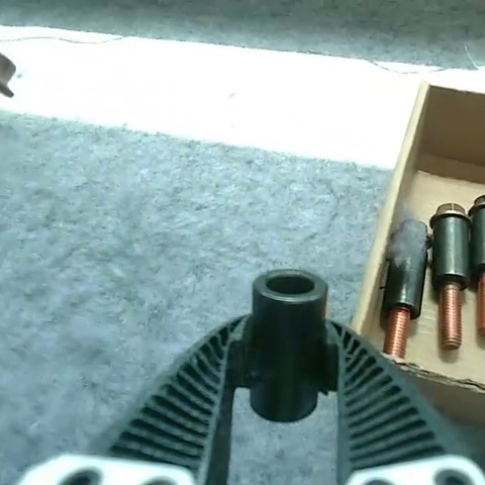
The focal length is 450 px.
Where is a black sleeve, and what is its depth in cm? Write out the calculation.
Position in the image: (289, 348)
Edge pixels: (288, 270), (288, 421)
Apparent size = 421 - 270 = 151 px
Physical size ≈ 3.9 cm
Distance = focal length × physical size / apparent size = 450 × 3.9 / 151 = 11.6 cm
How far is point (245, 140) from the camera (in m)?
0.29
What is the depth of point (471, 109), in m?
0.25
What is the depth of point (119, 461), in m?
0.08
